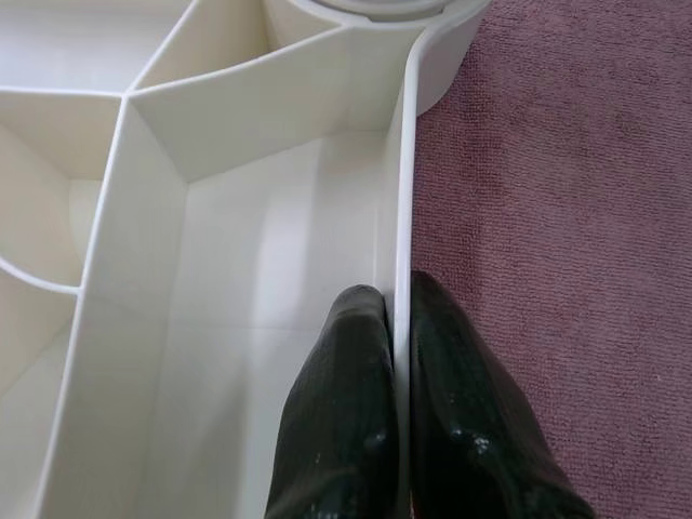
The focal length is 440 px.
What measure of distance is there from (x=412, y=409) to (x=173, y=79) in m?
0.109

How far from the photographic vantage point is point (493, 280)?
139mm

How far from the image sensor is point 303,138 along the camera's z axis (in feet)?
0.490

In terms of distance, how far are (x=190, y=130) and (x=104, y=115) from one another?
0.022 meters

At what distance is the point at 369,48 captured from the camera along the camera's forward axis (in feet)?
0.347

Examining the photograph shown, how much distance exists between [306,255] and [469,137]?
0.073 metres

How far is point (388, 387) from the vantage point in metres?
0.063

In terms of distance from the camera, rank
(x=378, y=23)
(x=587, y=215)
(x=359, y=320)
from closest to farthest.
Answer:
1. (x=359, y=320)
2. (x=378, y=23)
3. (x=587, y=215)

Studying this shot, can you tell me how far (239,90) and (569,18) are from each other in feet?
0.439

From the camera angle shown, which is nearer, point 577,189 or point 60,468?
point 60,468

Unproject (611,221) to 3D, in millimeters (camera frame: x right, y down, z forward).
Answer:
(86, -12, 144)

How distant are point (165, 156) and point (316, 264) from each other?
0.184ft

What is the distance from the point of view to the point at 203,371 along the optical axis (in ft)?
0.410

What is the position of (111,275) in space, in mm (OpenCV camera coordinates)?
(-56, 4, 103)

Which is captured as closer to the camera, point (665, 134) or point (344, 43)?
point (344, 43)

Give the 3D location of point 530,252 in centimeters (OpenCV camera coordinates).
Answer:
(5.8, -0.2, 14.1)

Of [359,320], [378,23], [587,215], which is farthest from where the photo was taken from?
[587,215]

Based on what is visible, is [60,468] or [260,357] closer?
[60,468]

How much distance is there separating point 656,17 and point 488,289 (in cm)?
12.9

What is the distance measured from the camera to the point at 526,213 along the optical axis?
0.476 feet

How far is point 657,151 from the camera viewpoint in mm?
152

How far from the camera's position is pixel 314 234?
13.4 centimetres

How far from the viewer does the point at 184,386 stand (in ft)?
0.409
